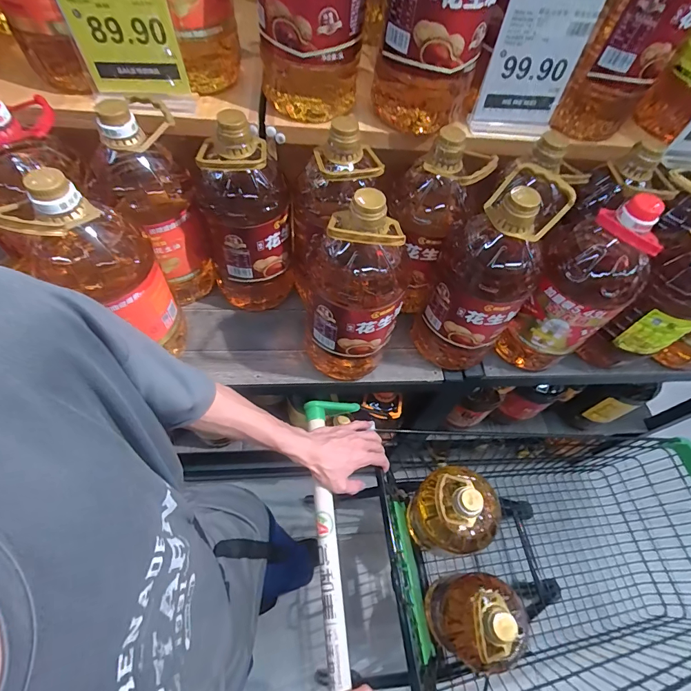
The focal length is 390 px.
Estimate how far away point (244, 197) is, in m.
0.608
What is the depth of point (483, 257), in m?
0.581
